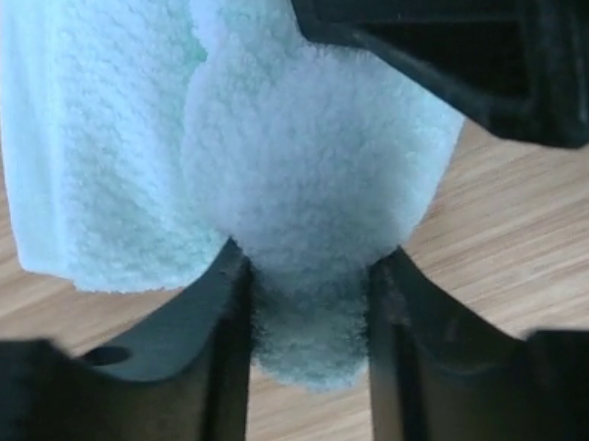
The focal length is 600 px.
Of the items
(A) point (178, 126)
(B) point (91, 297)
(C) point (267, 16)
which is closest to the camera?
(C) point (267, 16)

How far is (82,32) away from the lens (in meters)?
0.128

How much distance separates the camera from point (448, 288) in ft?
0.534

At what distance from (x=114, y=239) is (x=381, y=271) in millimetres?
64

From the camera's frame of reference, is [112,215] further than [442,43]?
Yes

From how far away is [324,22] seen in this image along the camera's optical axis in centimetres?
9.9

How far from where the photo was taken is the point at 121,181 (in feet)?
0.453

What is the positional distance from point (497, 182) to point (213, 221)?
2.80 inches

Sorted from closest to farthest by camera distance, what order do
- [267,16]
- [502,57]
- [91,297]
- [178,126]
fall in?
[502,57] < [267,16] < [178,126] < [91,297]

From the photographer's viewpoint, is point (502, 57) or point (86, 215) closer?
point (502, 57)

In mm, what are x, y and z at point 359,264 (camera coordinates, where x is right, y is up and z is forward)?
(13, -9, 121)

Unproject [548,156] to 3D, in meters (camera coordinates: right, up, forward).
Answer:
(0.062, 0.016, 0.143)

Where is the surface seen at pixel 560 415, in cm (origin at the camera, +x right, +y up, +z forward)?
(1.6, -1.2, 3.6)

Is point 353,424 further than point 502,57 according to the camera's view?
Yes

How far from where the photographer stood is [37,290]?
0.596 ft

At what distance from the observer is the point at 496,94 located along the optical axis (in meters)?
0.047

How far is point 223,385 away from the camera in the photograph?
8.2 centimetres

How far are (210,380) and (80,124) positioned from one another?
81mm

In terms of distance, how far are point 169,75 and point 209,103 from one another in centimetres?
1.7

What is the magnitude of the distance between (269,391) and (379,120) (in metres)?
0.107

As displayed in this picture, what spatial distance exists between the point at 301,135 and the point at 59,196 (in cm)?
6.2

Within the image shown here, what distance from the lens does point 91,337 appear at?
18.7 cm

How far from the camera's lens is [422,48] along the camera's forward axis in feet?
0.213
